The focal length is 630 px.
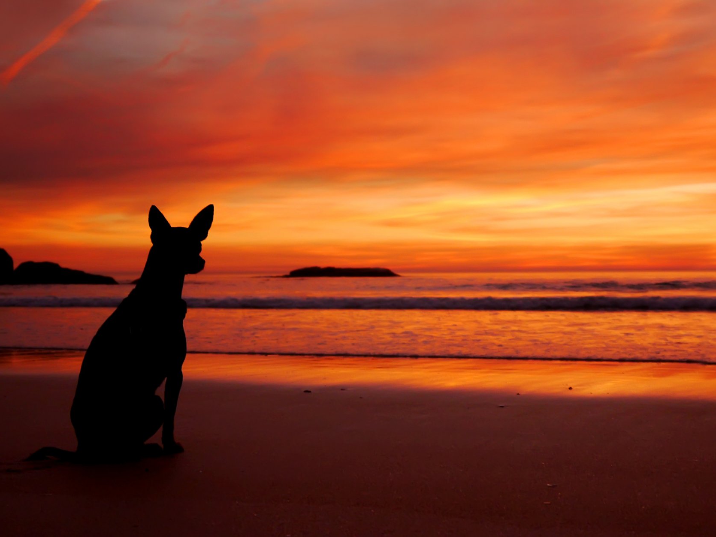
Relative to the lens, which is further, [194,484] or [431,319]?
[431,319]

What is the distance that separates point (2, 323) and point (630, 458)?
16.1 metres

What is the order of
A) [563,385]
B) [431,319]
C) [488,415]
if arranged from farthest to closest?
[431,319]
[563,385]
[488,415]

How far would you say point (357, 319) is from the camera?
651 inches

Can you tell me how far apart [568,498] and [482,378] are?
406 centimetres

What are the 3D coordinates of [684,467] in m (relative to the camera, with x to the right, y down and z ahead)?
(1.87, 1.15, 3.57)

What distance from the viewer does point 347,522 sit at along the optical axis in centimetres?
282

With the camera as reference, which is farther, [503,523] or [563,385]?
[563,385]

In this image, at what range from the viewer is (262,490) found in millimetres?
3256

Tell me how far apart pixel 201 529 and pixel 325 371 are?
5.18 metres

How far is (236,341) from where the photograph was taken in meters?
11.8

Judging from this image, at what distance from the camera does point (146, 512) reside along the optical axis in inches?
117

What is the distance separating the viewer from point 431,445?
4.13 meters

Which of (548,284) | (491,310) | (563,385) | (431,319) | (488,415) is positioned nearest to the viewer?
(488,415)

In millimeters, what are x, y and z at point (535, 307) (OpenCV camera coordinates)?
(5731, 1261, 20228)

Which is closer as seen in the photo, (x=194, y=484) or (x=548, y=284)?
(x=194, y=484)

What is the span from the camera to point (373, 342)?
11.2 m

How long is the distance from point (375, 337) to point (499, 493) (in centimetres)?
887

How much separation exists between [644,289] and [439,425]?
2948 centimetres

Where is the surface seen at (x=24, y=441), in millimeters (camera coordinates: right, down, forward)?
(-2305, 1195, 4430)

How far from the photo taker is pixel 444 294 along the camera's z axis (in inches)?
1183

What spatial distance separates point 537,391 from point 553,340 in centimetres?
529

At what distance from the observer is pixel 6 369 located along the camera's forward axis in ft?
27.3
